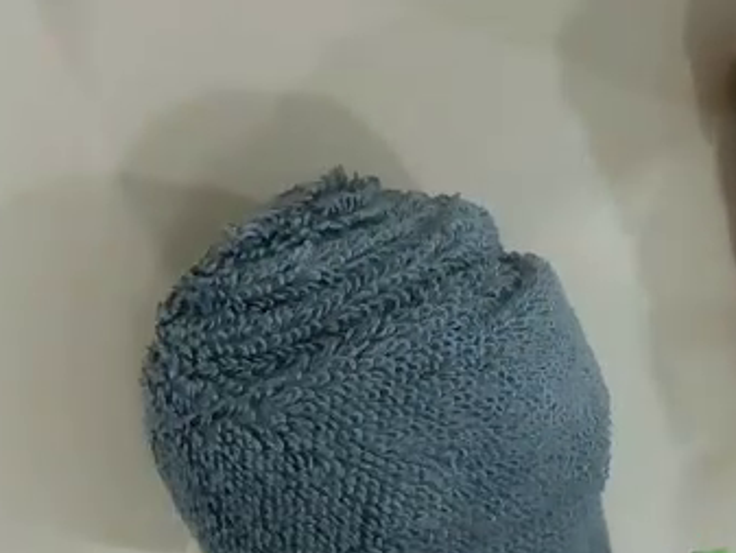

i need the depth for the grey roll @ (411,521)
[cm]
Around 10.5 cm
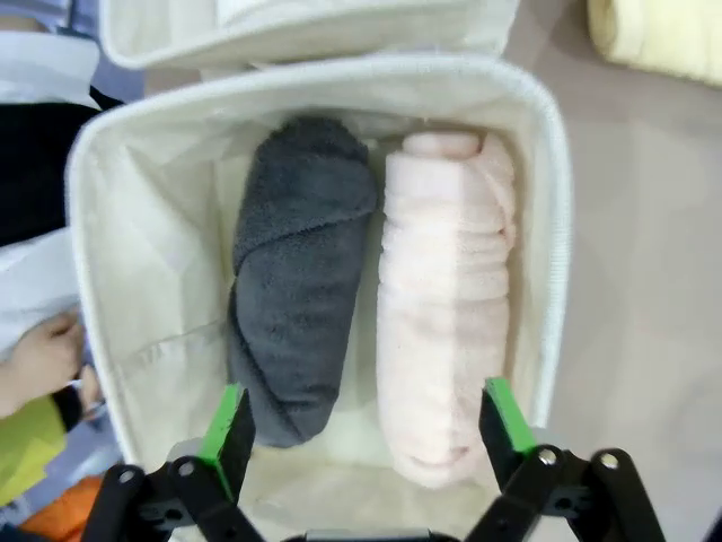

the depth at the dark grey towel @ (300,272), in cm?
Around 21.9 cm
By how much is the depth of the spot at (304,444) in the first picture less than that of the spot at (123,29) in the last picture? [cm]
6.7 cm
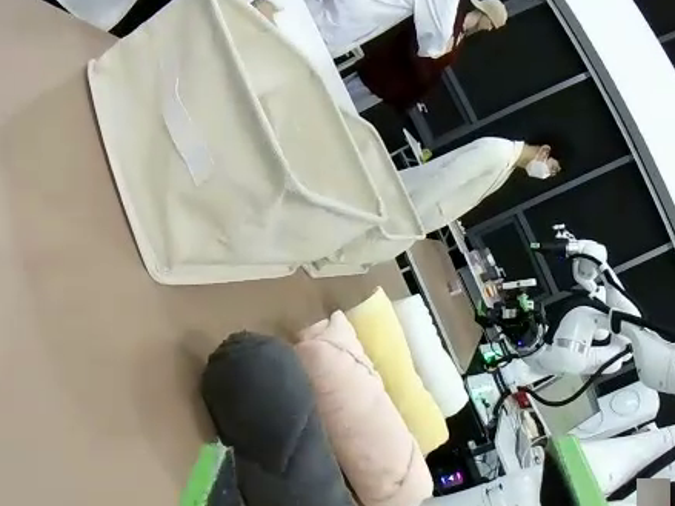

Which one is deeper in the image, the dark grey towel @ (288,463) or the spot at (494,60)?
The spot at (494,60)
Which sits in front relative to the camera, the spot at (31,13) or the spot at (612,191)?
The spot at (31,13)
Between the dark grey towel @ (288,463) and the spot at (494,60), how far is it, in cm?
Around 420.3 cm
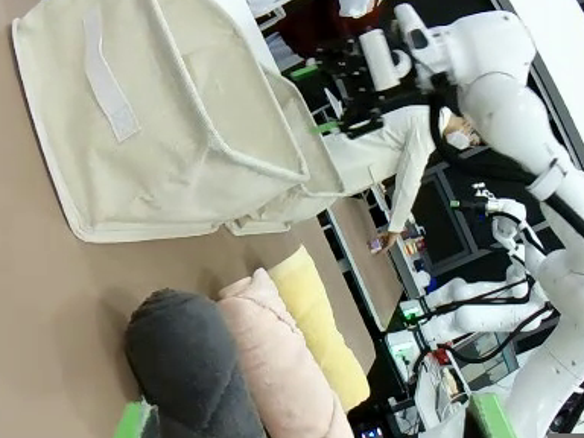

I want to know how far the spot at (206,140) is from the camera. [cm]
Around 37.5 cm
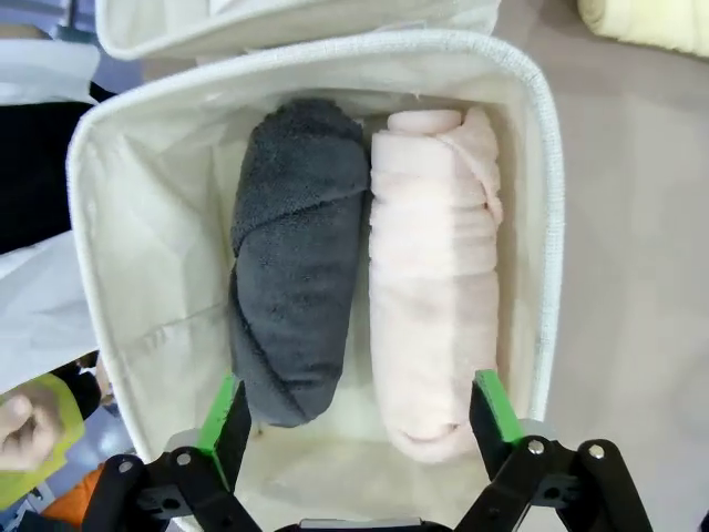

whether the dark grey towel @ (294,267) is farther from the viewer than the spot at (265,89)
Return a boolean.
True
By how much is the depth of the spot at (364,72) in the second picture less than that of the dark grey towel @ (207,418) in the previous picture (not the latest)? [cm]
22.6 cm
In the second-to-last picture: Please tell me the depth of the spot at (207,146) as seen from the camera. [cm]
Around 37.7 cm
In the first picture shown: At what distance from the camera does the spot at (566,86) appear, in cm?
Around 19.0 cm
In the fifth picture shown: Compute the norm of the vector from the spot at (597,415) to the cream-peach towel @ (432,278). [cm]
Around 21.1 cm
